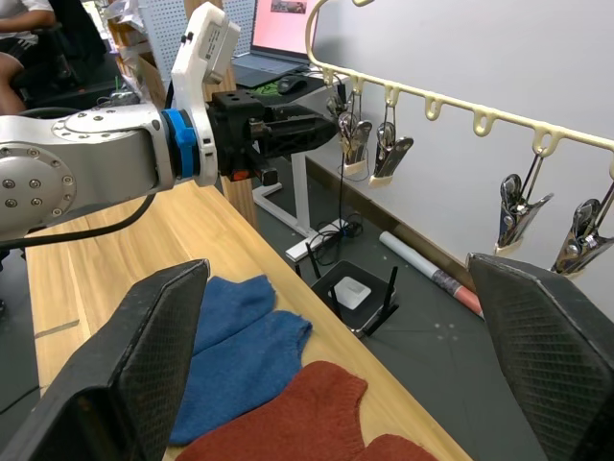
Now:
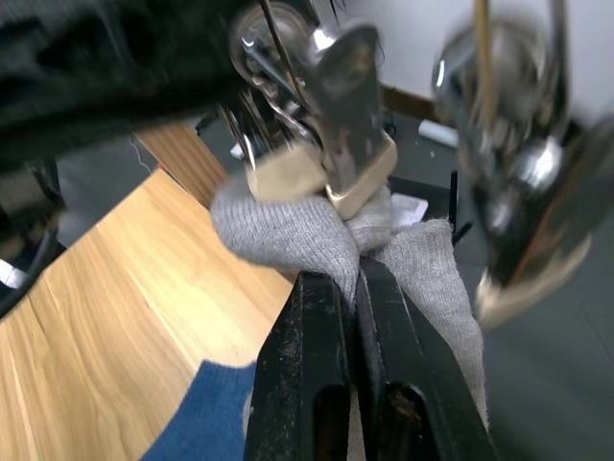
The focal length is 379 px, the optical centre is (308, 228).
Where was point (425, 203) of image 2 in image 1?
[369, 290]
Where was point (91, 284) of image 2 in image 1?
[138, 225]
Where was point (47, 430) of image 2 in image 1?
[91, 292]
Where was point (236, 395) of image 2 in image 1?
[231, 294]
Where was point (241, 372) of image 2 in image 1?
[236, 284]
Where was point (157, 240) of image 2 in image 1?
[193, 214]
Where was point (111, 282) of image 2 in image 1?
[154, 227]
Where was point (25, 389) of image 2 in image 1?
[76, 269]
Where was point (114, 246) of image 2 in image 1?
[160, 209]
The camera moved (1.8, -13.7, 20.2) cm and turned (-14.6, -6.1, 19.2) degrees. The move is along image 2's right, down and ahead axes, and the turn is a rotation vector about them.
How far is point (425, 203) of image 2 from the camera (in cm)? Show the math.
In image 1: (369, 290)
Lens distortion: small
Corrected for the turn = (369, 290) rotated by (14.6, 6.1, -19.2) degrees = (412, 164)
Disparity in y = 164 - 203 = -39 px
Pixels from centre = 164 - 228 = -64 px
Depth = (focal length × move down - pixels from centre × move ahead) / disparity = (379 × (-13.7) - (-64) × 20.2) / (-39) = (-5192.3 - (-1292.8)) / (-39) = -3899.5 / (-39) = 100.0 cm
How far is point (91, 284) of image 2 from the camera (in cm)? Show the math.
In image 1: (138, 225)
Lens distortion: small
Corrected for the turn = (138, 225) rotated by (14.6, 6.1, -19.2) degrees = (174, 179)
Disparity in y = 179 - 284 = -105 px
Pixels from centre = 179 - 228 = -49 px
Depth = (focal length × move down - pixels from centre × move ahead) / disparity = (379 × (-13.7) - (-49) × 20.2) / (-105) = (-5192.3 - (-989.8)) / (-105) = -4202.5 / (-105) = 40.0 cm
